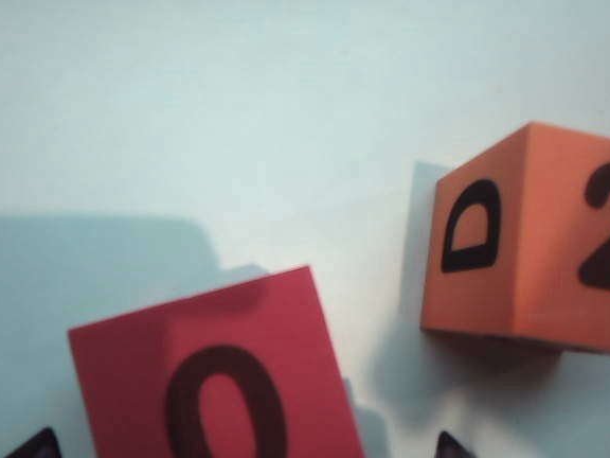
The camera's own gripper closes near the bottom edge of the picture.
How far do the fingertips need to slide left or right to match up with the orange block located at [521, 249], in metres?
right: 0.062
How far is it, along the gripper's heading, from the fingertips to the orange block located at [521, 249], in metres? Digits only.
0.033
